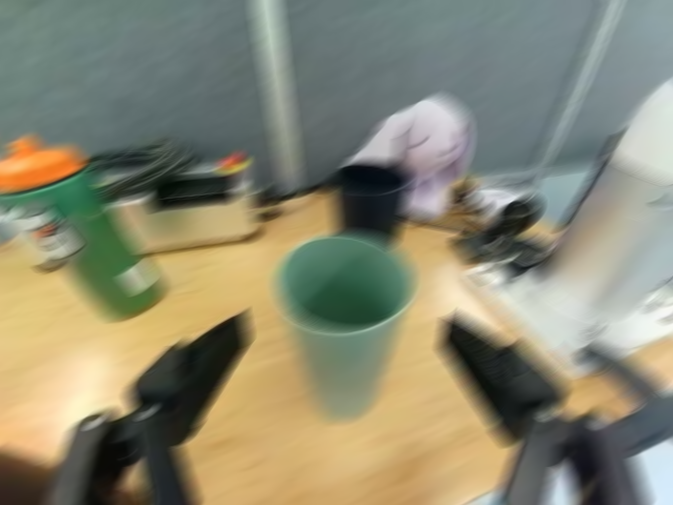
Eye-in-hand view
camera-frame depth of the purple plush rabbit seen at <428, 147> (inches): 17
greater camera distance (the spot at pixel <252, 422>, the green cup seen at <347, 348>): spot at pixel <252, 422>
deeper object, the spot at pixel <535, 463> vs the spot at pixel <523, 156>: spot at pixel <523, 156>
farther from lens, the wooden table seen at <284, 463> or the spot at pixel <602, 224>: spot at pixel <602, 224>
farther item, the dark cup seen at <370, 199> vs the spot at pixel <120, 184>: spot at pixel <120, 184>
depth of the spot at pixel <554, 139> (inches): 31
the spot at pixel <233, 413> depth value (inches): 10
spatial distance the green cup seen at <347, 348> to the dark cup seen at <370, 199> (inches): 6
